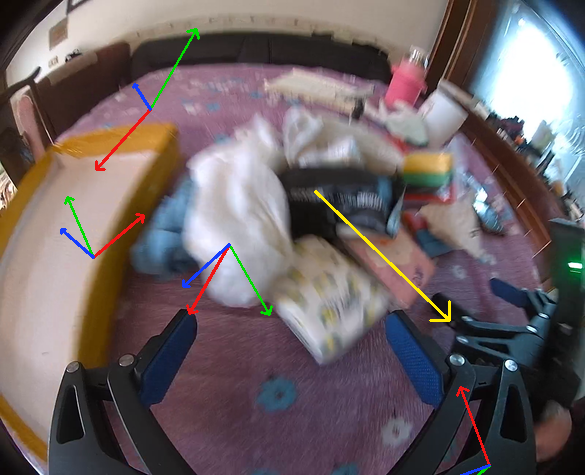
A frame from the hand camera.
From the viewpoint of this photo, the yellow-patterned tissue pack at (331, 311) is 4.6 inches away.
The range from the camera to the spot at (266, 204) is 4.7 inches.
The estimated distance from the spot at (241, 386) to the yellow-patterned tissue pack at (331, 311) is 2.8 inches.
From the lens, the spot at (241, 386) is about 4.4 inches away.
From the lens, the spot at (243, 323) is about 5.3 inches away.
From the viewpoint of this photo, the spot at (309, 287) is 4.8 inches away.
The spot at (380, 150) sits 5.9 inches from the camera.
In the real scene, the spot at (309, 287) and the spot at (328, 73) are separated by 25.5 inches, point to point.
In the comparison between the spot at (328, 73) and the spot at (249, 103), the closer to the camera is the spot at (249, 103).
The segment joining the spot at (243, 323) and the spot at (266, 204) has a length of 3.0 inches.
